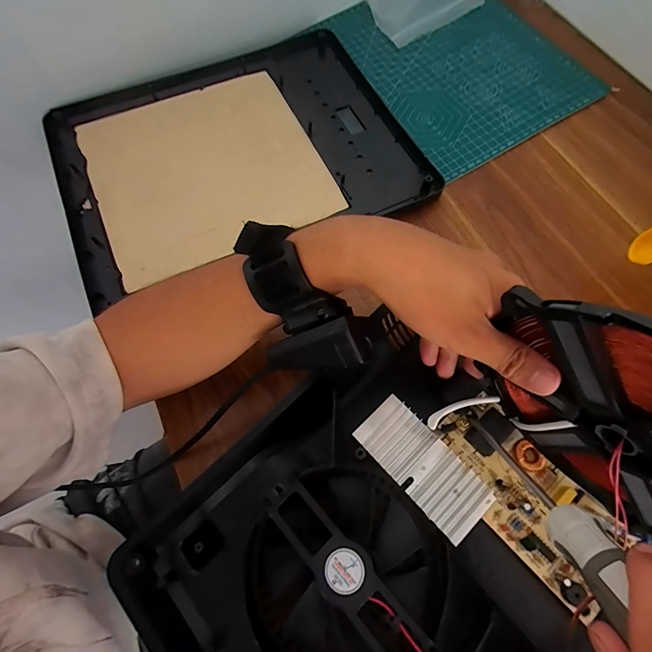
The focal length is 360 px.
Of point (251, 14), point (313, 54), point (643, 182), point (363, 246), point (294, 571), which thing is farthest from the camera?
point (313, 54)

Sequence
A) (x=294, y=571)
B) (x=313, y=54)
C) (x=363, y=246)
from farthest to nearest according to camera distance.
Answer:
(x=313, y=54) → (x=294, y=571) → (x=363, y=246)

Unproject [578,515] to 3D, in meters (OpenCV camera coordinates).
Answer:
(0.115, 0.086, 0.163)

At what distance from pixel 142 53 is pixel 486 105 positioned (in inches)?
14.17

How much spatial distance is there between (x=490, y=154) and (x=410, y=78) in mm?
143

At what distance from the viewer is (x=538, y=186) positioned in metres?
0.362

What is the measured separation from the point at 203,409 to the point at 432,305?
232 millimetres

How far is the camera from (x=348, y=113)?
0.411 metres

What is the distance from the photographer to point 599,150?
0.372 metres

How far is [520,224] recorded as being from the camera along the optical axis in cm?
34.8

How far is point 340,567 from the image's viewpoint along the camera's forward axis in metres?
0.232

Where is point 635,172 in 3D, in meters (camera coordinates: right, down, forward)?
(0.311, -0.154, 0.361)

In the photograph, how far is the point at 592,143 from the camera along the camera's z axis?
1.228ft

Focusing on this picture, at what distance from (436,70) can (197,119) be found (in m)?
0.287

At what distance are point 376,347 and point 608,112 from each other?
0.368 m

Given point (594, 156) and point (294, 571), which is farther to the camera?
point (594, 156)

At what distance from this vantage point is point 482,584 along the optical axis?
0.820 ft

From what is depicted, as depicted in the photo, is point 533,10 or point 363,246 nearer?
point 363,246

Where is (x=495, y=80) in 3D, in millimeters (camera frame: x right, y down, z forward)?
(195, -281, 413)

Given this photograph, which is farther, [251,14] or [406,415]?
[251,14]

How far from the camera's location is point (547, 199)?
35.5cm

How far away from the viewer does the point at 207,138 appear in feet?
1.330

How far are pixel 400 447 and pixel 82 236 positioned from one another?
35.1 cm
